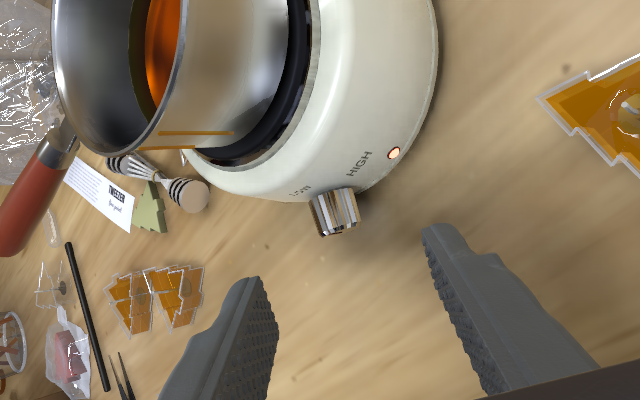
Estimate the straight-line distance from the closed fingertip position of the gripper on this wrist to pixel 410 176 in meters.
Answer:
0.058

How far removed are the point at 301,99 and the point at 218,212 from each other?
0.148 metres

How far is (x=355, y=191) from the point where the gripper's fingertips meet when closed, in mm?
50

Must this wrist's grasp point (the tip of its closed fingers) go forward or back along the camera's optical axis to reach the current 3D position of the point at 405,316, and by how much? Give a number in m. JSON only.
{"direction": "forward", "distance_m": 0.039}

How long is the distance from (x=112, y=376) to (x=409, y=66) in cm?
35.0

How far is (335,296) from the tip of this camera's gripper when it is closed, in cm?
6.7

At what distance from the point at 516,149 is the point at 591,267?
0.156ft

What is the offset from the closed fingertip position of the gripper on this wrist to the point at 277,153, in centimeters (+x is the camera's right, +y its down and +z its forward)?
(-2.5, -4.6, 0.2)

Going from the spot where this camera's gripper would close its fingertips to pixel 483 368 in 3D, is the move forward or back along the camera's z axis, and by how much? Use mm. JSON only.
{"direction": "back", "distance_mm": 71}

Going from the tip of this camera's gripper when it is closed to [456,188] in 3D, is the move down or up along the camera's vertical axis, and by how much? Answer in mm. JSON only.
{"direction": "up", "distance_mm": 34}

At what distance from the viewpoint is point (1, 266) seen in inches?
22.35

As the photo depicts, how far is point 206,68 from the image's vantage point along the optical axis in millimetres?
145

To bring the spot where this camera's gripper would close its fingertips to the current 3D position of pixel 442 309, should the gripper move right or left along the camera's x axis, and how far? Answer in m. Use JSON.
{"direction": "right", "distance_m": 0.040}

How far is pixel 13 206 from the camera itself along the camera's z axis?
213 millimetres

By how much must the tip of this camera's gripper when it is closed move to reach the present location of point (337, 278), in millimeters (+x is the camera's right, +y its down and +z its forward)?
(-2, 8, 63)

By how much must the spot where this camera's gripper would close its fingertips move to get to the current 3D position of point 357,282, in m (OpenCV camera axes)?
(0.007, 0.009, 0.055)

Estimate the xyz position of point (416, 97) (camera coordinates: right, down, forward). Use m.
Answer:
(0.036, -0.038, 0.193)

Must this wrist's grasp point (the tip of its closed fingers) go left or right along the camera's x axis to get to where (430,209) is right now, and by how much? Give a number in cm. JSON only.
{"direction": "right", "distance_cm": 3.5}

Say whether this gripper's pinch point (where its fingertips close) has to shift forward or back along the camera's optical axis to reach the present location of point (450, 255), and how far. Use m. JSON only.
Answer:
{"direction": "back", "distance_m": 0.037}

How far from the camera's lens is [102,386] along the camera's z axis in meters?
0.419
